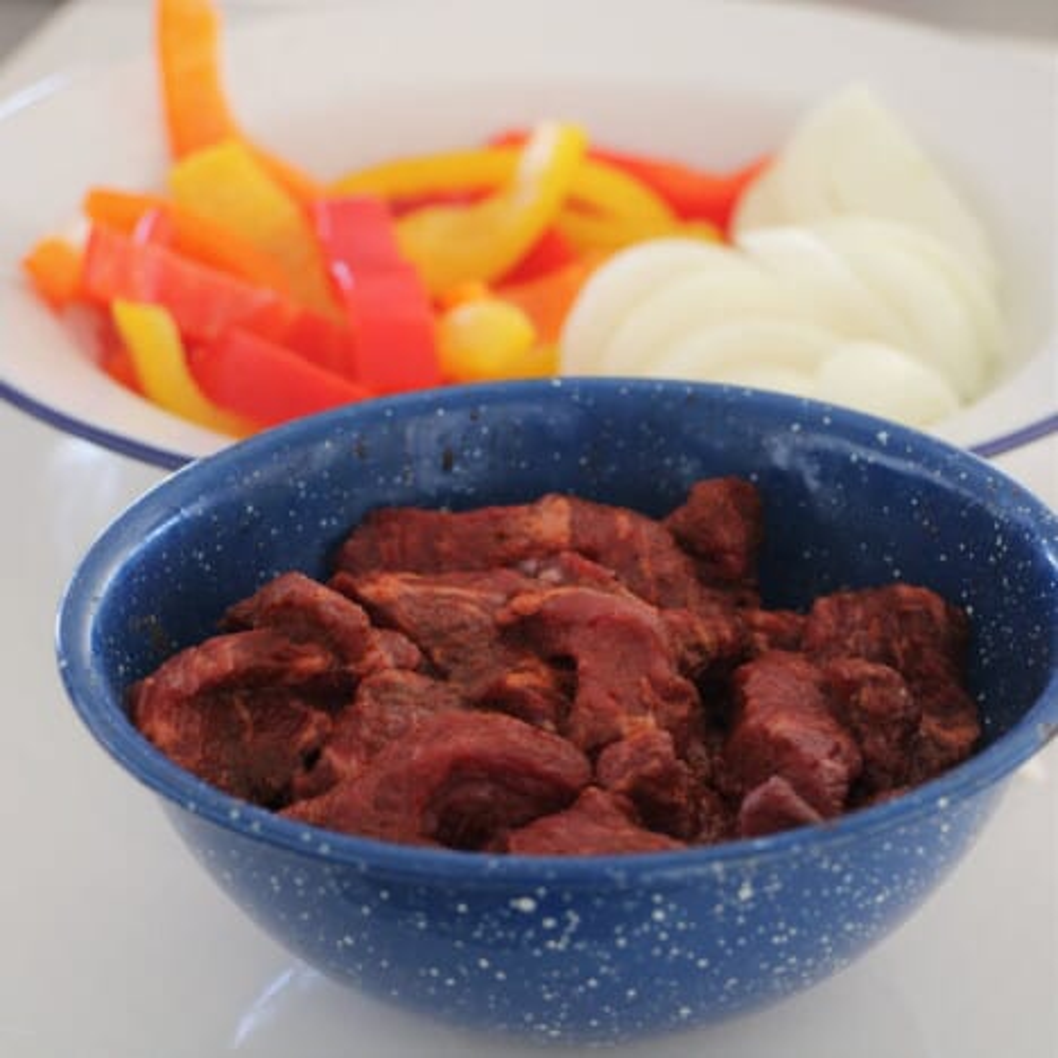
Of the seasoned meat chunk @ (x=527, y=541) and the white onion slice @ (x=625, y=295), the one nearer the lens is the seasoned meat chunk.
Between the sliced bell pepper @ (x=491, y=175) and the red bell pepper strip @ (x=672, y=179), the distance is four centimetres.
